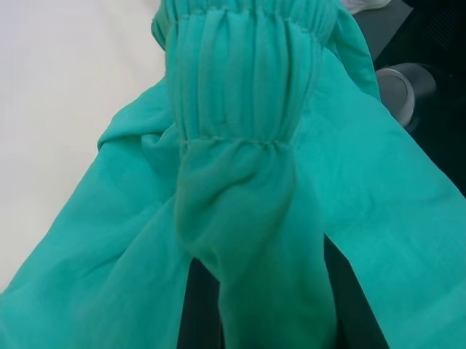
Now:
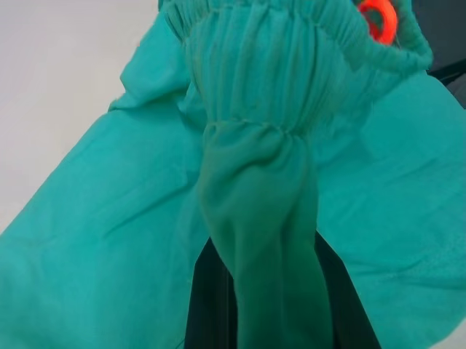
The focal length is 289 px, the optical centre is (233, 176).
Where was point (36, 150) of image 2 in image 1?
out of view
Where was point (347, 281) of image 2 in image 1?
on the gripper
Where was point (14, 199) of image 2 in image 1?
out of view
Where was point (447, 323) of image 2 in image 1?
out of view
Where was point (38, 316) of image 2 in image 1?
out of view
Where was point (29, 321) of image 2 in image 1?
out of view
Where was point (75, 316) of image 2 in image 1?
out of view
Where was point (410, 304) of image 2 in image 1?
out of view
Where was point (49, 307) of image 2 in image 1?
out of view
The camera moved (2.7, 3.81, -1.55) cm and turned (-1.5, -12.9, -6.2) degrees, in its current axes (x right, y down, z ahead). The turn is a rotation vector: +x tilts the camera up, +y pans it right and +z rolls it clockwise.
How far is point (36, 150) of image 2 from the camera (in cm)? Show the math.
Same point in image 1: out of view, so can't triangulate
Estimated depth ≈ 20.2 cm
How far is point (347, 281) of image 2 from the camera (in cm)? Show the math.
Same point in image 1: it moves with the camera, so can't triangulate
Estimated depth ≈ 6.4 cm
